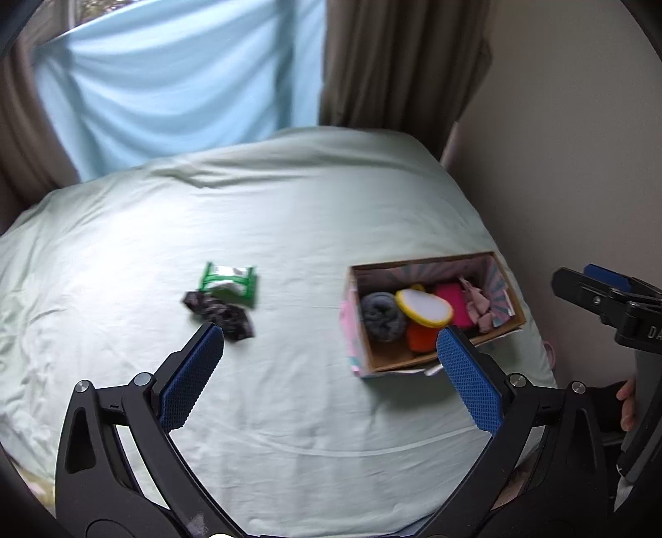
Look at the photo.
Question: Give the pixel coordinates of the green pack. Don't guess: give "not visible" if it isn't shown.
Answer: column 229, row 282

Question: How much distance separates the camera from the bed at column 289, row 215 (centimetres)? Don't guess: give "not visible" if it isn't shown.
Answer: roughly 54.5 cm

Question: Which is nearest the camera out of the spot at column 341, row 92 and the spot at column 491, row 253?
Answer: the spot at column 491, row 253

